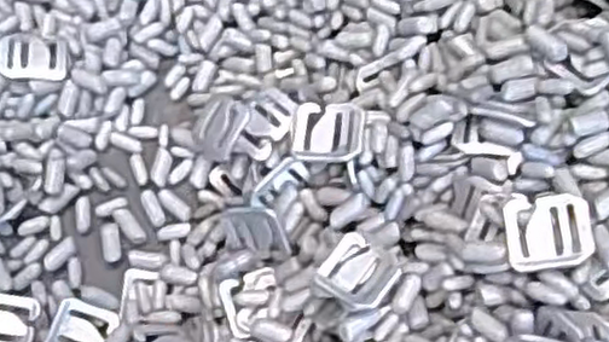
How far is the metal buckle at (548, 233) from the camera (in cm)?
35.0
